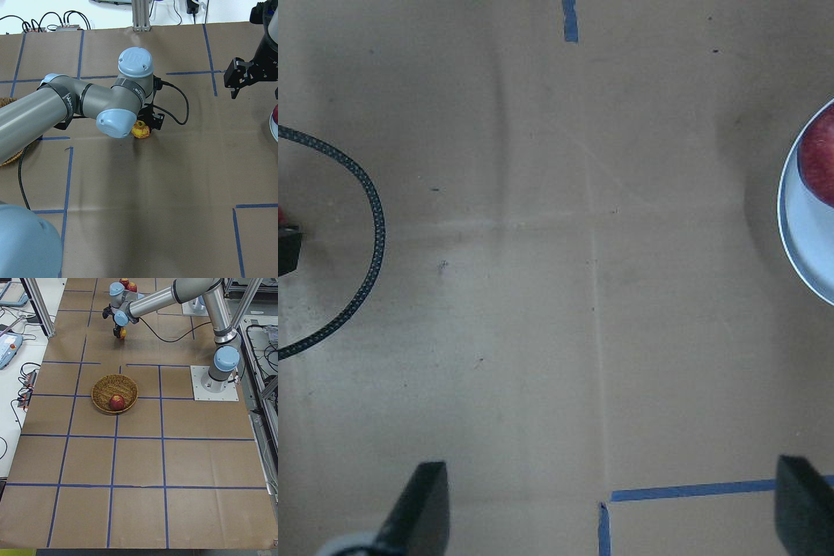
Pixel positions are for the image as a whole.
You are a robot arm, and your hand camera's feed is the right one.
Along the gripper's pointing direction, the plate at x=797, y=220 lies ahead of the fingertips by 267 mm.
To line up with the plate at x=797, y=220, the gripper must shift right.
